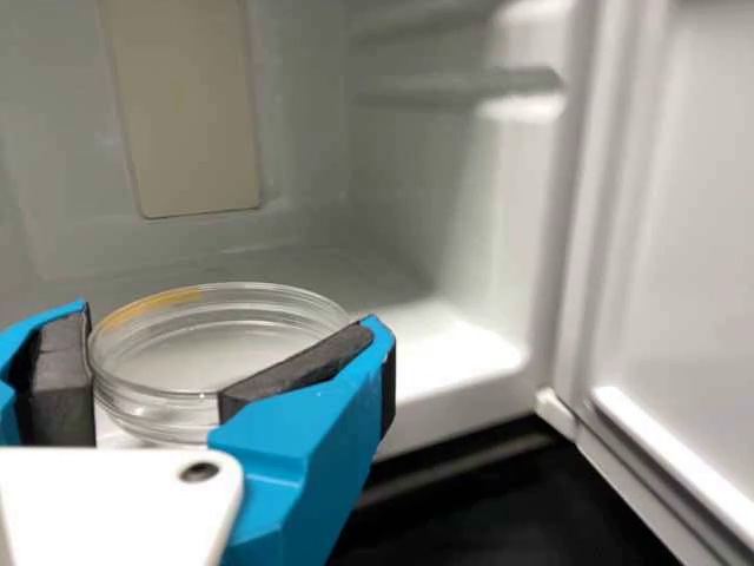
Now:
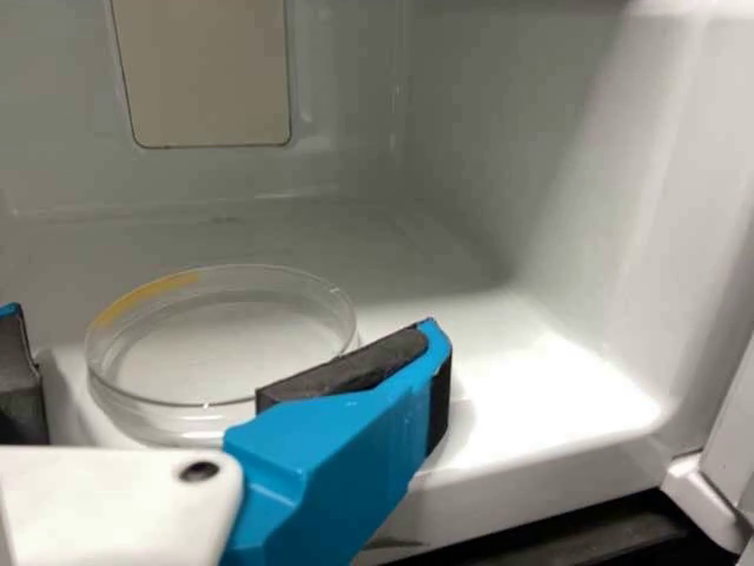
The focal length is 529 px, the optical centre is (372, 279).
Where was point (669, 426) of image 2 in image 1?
[530, 366]
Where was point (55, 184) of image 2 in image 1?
[80, 252]
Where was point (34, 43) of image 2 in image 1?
[64, 147]
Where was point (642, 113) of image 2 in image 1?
[486, 171]
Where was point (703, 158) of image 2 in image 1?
[517, 196]
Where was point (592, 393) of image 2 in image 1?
[479, 351]
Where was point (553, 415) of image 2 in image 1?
[453, 365]
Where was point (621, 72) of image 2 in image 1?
[473, 146]
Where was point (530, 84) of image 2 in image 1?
[427, 153]
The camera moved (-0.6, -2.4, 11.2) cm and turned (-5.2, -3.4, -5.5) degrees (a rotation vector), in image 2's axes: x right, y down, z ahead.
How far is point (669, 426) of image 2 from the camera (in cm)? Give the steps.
In image 1: (530, 366)
Lens distortion: small
With the camera's turn undone = (530, 366) rotated by (5.2, 3.4, 5.5) degrees = (556, 335)
Shift in x = 556 - 669 = -113 px
Pixels from centre = 556 - 372 = 184 px
Depth = (focal length * move right - pixels from centre * move ahead) / shift = (529 * (-0.6) - 184 * 11.2) / (-113) = (-317.4 - 2060.8) / (-113) = -2378.2 / (-113) = 21.0 cm
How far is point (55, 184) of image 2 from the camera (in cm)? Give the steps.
In image 1: (80, 252)
Lens distortion: small
With the camera's turn undone = (80, 252) rotated by (5.2, 3.4, 5.5) degrees = (123, 179)
Shift in x = 123 - 55 = 68 px
Pixels from centre = 123 - 372 = -249 px
Depth = (focal length * move right - pixels from centre * move ahead) / shift = (529 * (-0.6) - (-249) * 11.2) / 68 = (-317.4 - (-2788.8)) / 68 = 2471.4 / 68 = 36.3 cm
